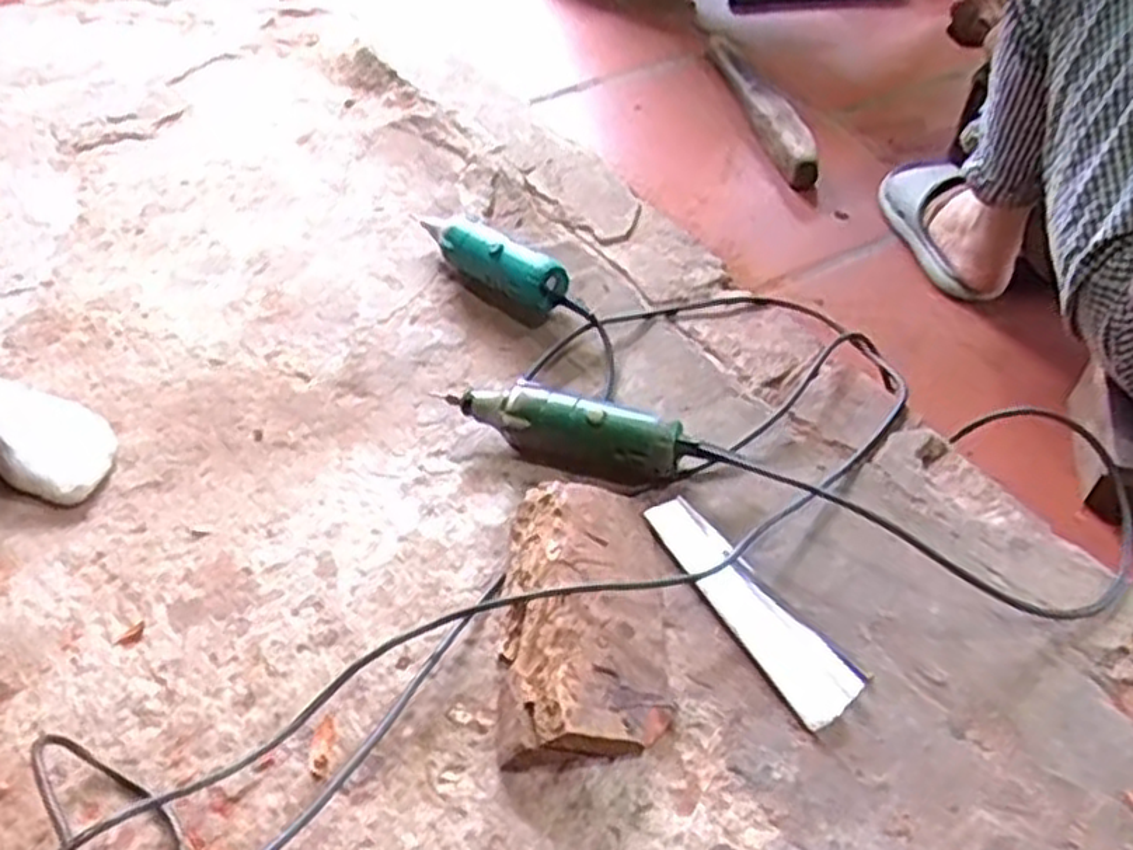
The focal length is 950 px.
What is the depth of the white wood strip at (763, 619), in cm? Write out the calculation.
Edge pixels: (673, 498), (842, 712)
True span ≈ 20.4 cm
Apparent span = √((842 - 673)² + (712 - 498)²) = 273 px
Depth = focal length × true span / apparent span = 950 × 20.4 / 273 = 71.0 cm
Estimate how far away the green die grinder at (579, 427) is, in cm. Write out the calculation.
Edge pixels: (441, 396), (683, 456)
True span ≈ 21.0 cm
Apparent span = √((683 - 441)² + (456 - 396)²) = 249 px
Depth = focal length × true span / apparent span = 950 × 21.0 / 249 = 80.1 cm
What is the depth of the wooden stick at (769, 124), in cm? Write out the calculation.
Edge pixels: (712, 35), (815, 186)
True span ≈ 25.3 cm
Apparent span = √((815 - 712)² + (186 - 35)²) = 183 px
Depth = focal length × true span / apparent span = 950 × 25.3 / 183 = 131.3 cm
